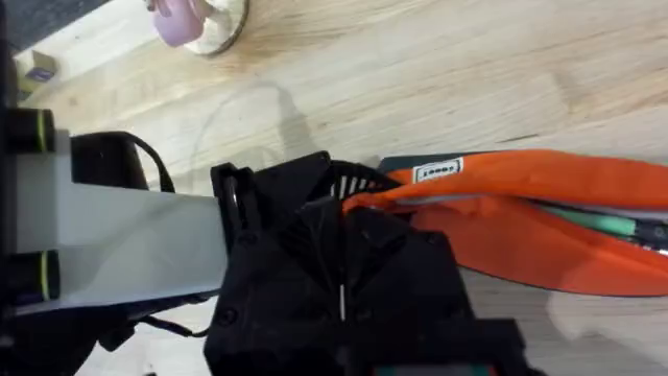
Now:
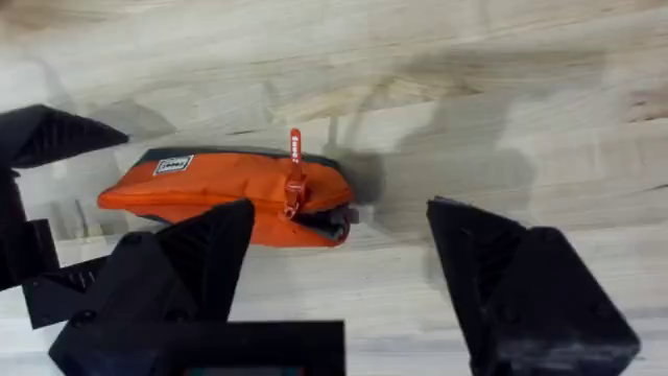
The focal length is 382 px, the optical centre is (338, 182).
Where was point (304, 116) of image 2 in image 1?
[622, 107]
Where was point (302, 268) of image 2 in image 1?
[631, 335]
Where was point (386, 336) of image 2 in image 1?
out of view
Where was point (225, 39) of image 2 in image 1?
[495, 29]
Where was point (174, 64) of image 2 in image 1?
[426, 67]
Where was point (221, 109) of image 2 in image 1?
[489, 111]
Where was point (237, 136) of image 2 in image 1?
[513, 143]
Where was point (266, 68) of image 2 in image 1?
[556, 53]
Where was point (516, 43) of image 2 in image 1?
out of view
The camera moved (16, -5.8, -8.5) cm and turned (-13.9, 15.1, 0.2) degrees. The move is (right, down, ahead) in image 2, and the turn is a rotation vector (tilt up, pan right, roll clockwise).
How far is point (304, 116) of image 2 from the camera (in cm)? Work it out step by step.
Match in image 1: (622, 107)
Lens distortion: small
Without the rotation = (622, 107) rotated by (13.9, -15.1, -0.2) degrees = (502, 22)
Disparity in x = 502 - 304 = 198 px
Pixels from centre = 502 - 338 = 164 px
Depth = (focal length × move right - pixels from centre × move ahead) / disparity = (382 × 16 - 164 × (-8.5)) / 198 = (6112 - (-1394)) / 198 = 7506 / 198 = 37.9 cm
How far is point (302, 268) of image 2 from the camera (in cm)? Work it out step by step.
Match in image 1: (631, 335)
Lens distortion: small
Without the rotation = (631, 335) rotated by (13.9, -15.1, -0.2) degrees = (484, 221)
Disparity in x = 484 - 302 = 182 px
Pixels from centre = 484 - 338 = 146 px
Depth = (focal length × move right - pixels from centre × move ahead) / disparity = (382 × 16 - 146 × (-8.5)) / 182 = (6112 - (-1241)) / 182 = 7353 / 182 = 40.4 cm
